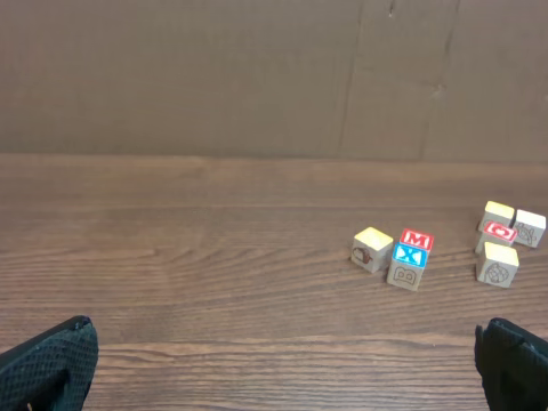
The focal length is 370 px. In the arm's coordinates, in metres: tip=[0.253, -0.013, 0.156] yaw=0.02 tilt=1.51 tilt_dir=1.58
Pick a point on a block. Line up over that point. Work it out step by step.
Block: at (497, 266)
Going straight down, the gripper lands: below the image
Error right in the image ~ 0.220 m
Error up in the image ~ 0.219 m
Image right, in the arm's axes = (cos(yaw), sin(yaw)) = (cos(0.02), sin(0.02)) = (1.000, 0.020)
Image up, in the arm's axes = (-sin(yaw), cos(yaw)) = (-0.020, 1.000)
Move = error right * image right + error up * image up = 0.220 * (1.000, 0.020) + 0.219 * (-0.020, 1.000) = (0.216, 0.223) m
Target = tip + move = (0.253, -0.013) + (0.216, 0.223) = (0.469, 0.210) m
Distance to move = sqrt(0.216**2 + 0.223**2) = 0.310 m
Lined up before the move (within 0.02 m)? 0.310 >= 0.02, so no
